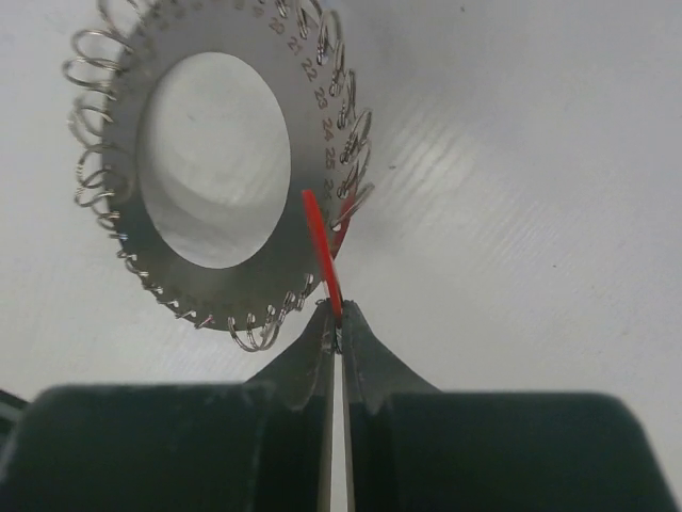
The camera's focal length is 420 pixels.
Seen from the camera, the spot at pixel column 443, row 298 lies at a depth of 23.1 cm.
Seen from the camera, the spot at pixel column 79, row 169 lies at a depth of 20.8 cm.
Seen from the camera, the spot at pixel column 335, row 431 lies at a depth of 10.7 cm.
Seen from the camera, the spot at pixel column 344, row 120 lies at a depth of 18.3 cm.
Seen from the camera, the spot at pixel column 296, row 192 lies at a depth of 19.7 cm.
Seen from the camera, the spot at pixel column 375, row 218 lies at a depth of 21.4 cm.
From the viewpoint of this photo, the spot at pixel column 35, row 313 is 24.4 cm away.
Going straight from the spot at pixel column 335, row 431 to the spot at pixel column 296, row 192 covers 12.0 cm.
